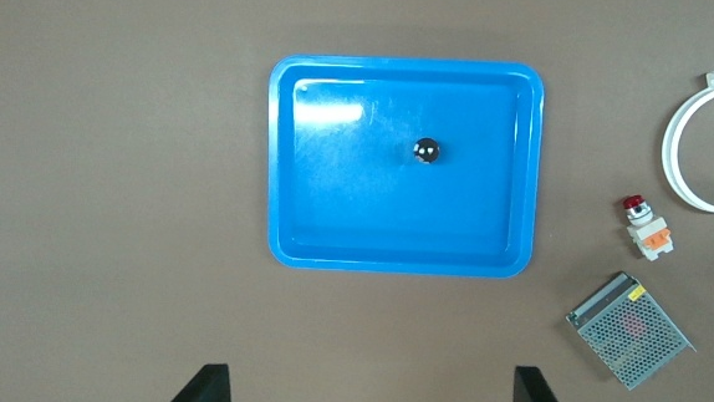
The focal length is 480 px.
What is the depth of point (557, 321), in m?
0.652
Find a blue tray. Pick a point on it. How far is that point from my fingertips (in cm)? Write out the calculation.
Where the fingertips would meet: pixel (371, 393), depth ≈ 16.4 cm
Blue tray: pixel (355, 199), depth ≈ 63.2 cm
Forward = object depth − fingertip depth = 63.2 − 16.4 = 46.8 cm
Right of the fingertips ≈ -5.1 cm
Down from the fingertips ≈ -7.7 cm
Straight-line distance = √(forward² + right² + down²) = √(46.8² + (-5.1)² + (-7.7)²) = 47.7 cm
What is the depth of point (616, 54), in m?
0.601
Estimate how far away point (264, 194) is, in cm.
63.5
